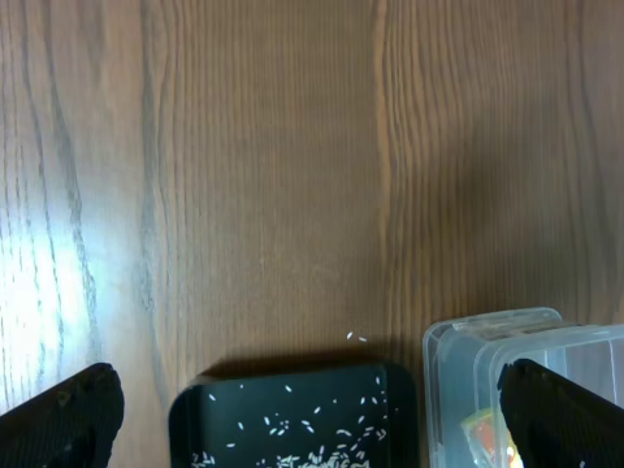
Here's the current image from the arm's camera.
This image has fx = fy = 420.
Prompt: More than 80 cm between the camera and the spot at [315, 290]? Reply YES or NO.
Response: NO

Prompt: depth from camera for the spot at [593, 407]
Response: Approximately 7.0 cm.

Prompt: Please report the distance between the lens and the spot at [260, 311].
Response: I'd estimate 34.9 cm.

Prompt: how much further is the spot at [390, 191] than the spot at [109, 287] from the cam
Response: By about 5.0 cm.

Prompt: Please determine how far apart the spot at [260, 311] and the spot at [170, 286] are.
Response: I'd say 7.5 cm.

